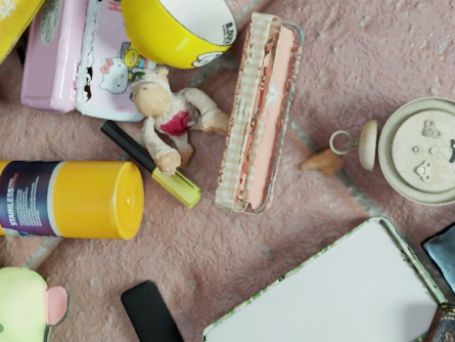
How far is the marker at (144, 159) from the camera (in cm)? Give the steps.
Edges: (105, 121), (198, 202)
Real size parallel to the image plane ≈ 12.2 cm
Size in the image = √((198 - 105)² + (202 - 121)²) = 123 px
Focal length ≈ 940 px
Depth = focal length × real size / size in the image = 940 × 12.2 / 123 = 93.2 cm
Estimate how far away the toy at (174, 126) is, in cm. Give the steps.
Edges: (131, 83), (191, 157)
Real size parallel to the image plane ≈ 9.0 cm
Size in the image = √((191 - 131)² + (157 - 83)²) = 95 px
Depth = focal length × real size / size in the image = 940 × 9.0 / 95 = 89.1 cm
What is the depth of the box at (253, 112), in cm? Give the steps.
Edges: (278, 17), (240, 212)
Real size parallel to the image plane ≈ 18.4 cm
Size in the image = √((278 - 240)² + (212 - 17)²) = 199 px
Depth = focal length × real size / size in the image = 940 × 18.4 / 199 = 86.9 cm
